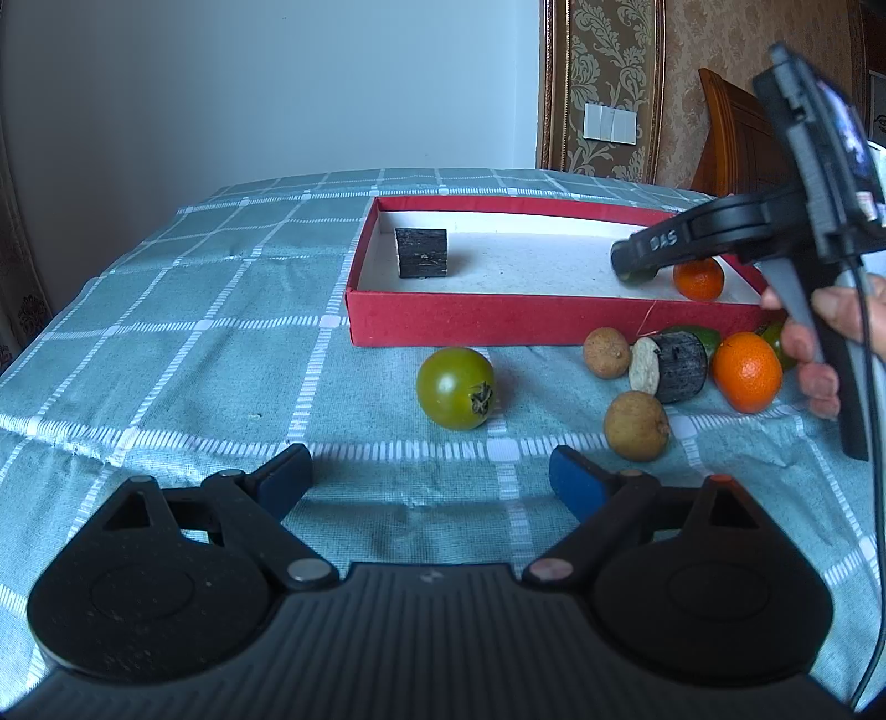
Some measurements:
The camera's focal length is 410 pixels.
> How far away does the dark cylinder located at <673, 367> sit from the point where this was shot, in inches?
Looks like 6.7 in.
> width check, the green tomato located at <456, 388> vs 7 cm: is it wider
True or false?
False
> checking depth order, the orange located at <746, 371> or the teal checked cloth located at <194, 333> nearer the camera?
I'd say the orange.
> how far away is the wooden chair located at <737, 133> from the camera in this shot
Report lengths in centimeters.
89.3 cm or so.
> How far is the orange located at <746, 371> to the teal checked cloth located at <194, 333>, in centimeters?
Roughly 32.4 cm in a straight line.
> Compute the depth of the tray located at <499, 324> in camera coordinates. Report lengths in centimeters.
21.5 cm or so.
